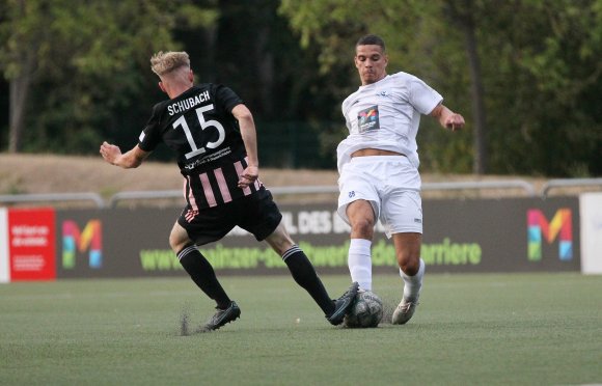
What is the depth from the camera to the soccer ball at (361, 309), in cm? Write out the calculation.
Edges: (345, 317), (382, 317)
True size parallel to the image plane ≈ 24.3 cm
Size in the image = 382 - 345 = 37 px
Focal length ≈ 2990 px
Distance = focal length × true size / size in the image = 2990 × 24.3 / 37 = 1963.7 cm
